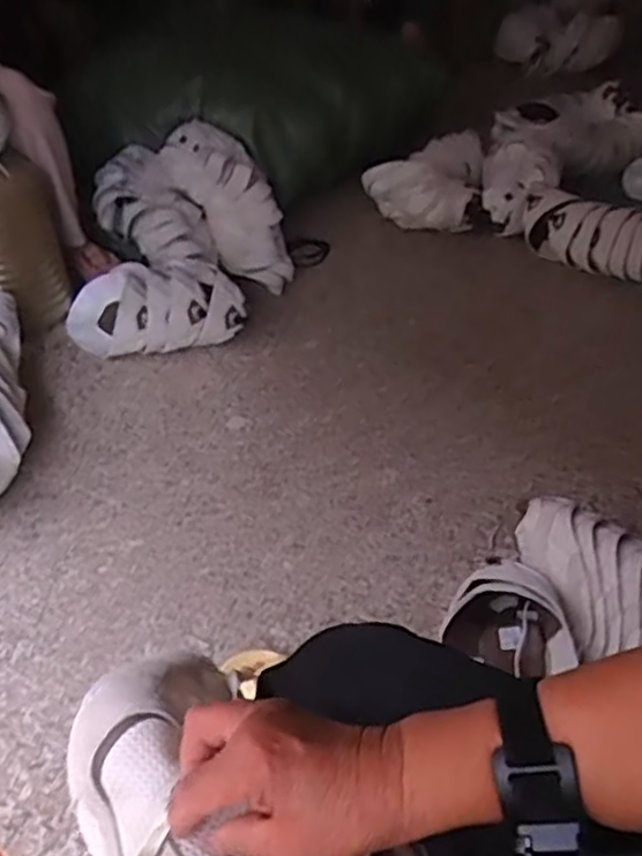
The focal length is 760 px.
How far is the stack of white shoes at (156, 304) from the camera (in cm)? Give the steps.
Opposite edges: (67, 316), (244, 302)
True size ≈ 34.5 cm
Size in the image = √((244 - 67)² + (316 - 302)²) = 178 px
Depth = focal length · true size / size in the image = 760 · 34.5 / 178 = 147.3 cm
